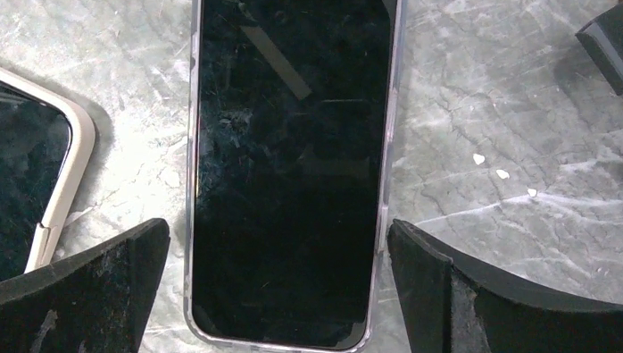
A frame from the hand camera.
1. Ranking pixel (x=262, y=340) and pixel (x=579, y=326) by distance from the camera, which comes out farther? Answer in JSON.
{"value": "pixel (x=262, y=340)"}
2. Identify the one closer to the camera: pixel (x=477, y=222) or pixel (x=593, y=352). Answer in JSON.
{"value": "pixel (x=593, y=352)"}
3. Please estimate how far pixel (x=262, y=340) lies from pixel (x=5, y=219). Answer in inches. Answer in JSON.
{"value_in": 4.5}
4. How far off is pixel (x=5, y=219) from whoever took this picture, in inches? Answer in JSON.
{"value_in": 5.8}
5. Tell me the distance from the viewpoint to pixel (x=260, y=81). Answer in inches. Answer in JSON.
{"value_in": 5.7}
